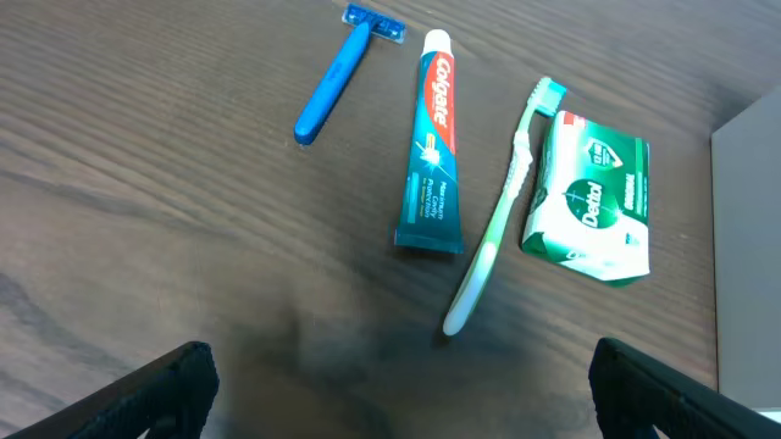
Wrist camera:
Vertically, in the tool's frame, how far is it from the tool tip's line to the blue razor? 75 mm up.
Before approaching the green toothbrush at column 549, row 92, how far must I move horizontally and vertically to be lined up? 101 mm right, 35 mm up.
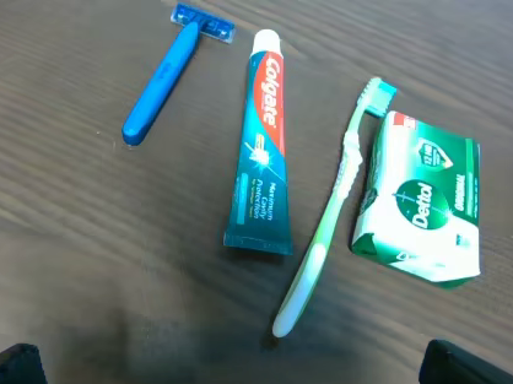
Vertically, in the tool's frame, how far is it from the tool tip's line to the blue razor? 75 mm up.
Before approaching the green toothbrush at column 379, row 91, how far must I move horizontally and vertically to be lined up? 101 mm right, 35 mm up.
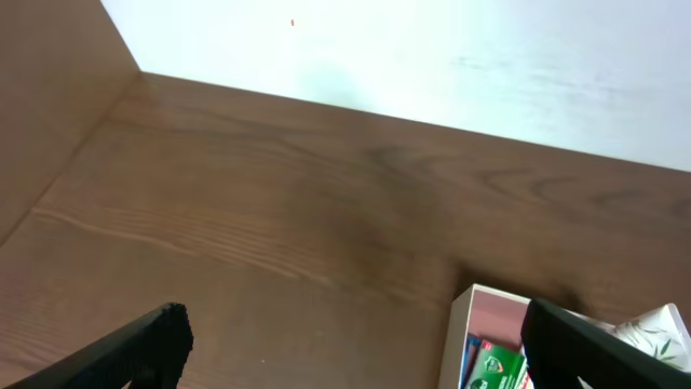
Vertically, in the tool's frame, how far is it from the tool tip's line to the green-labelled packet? 303 mm down.
